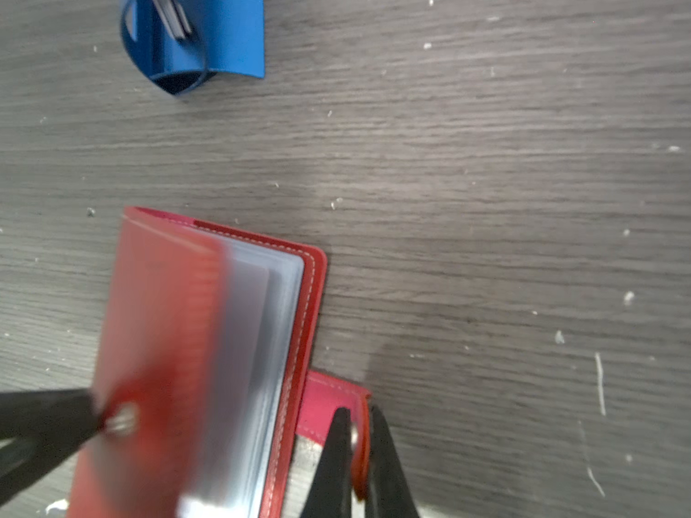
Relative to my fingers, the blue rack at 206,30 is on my left.
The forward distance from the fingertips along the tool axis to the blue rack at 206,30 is 7 centimetres.
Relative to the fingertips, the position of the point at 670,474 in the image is lower.
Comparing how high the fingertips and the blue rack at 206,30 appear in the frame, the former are lower.
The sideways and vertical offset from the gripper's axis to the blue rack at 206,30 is 5 centimetres left and 10 centimetres up.
